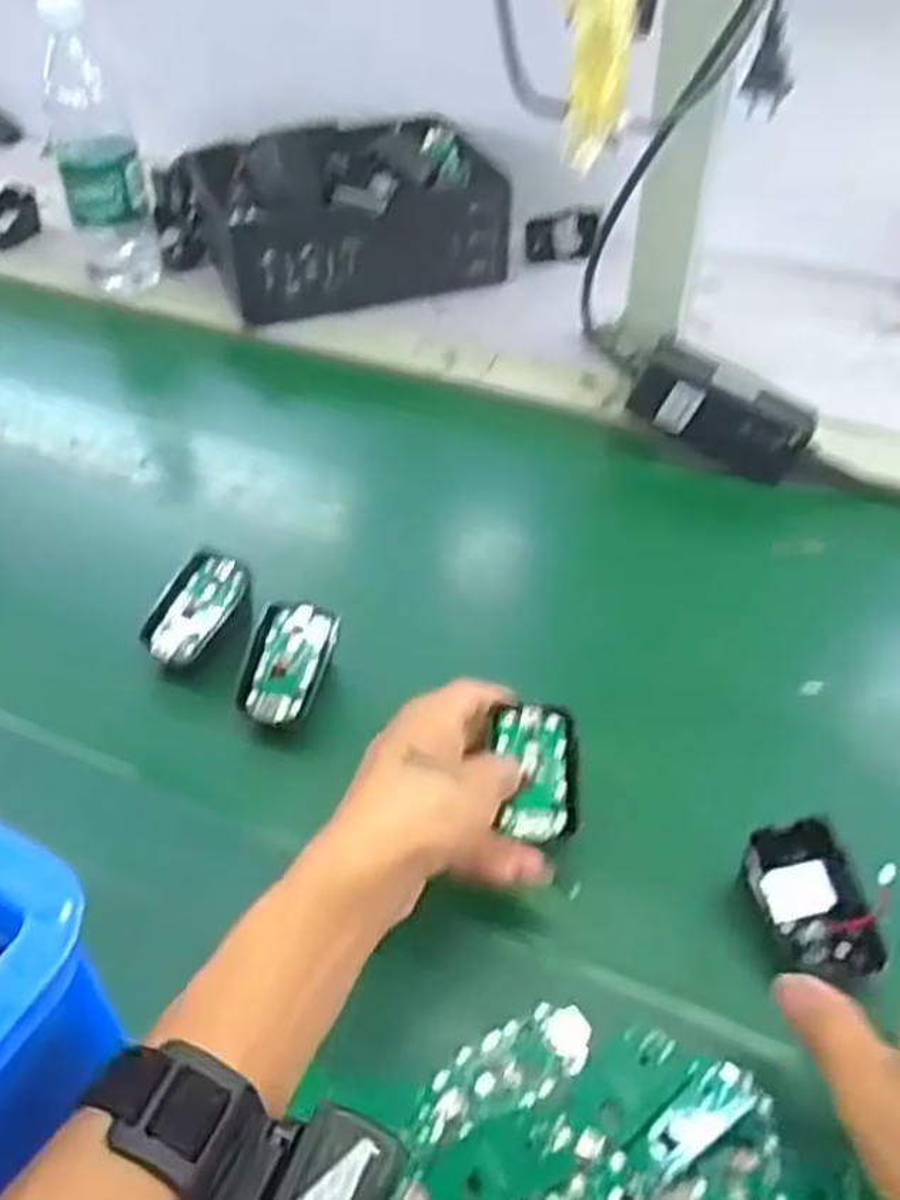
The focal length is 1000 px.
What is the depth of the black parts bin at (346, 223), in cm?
86.3
